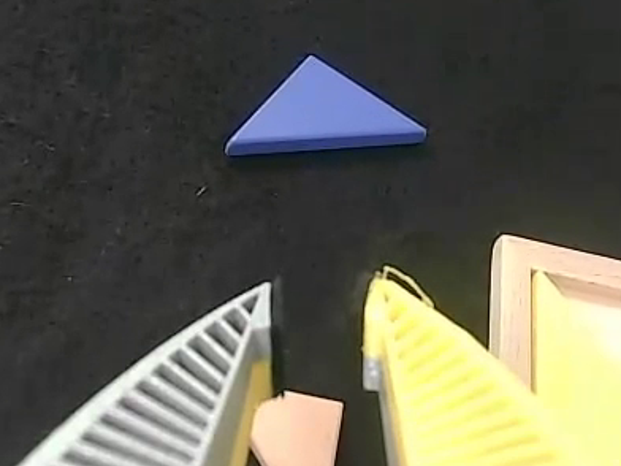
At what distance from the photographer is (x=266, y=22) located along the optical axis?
259 mm

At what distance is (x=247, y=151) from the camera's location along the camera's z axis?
0.749 feet

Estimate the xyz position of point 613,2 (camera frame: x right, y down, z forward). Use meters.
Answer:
(0.129, -0.098, 0.294)

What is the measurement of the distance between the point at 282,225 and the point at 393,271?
3.7 cm

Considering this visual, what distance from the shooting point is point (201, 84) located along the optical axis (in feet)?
0.793

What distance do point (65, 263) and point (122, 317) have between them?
0.023m

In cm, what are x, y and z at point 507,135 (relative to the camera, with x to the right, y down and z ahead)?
(7.1, -3.5, 25.3)

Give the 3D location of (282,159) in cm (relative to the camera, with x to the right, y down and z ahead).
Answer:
(-0.9, -2.4, 23.4)

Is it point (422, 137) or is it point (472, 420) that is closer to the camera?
point (472, 420)

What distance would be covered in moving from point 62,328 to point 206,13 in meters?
0.123

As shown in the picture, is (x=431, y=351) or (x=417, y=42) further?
(x=417, y=42)

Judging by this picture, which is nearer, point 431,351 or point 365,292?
point 431,351

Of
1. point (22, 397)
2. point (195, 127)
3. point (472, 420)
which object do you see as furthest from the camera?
point (195, 127)

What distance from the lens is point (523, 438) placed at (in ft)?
0.304

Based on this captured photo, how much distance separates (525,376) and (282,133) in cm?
10.4

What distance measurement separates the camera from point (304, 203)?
0.227m

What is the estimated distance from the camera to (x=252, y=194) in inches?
8.89

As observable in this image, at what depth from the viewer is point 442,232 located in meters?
0.230

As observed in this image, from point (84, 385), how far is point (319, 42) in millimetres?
142

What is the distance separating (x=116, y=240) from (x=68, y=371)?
0.039 m

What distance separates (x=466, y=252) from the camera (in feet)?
0.749

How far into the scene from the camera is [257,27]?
257mm

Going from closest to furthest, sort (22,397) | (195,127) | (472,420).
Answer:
(472,420) → (22,397) → (195,127)
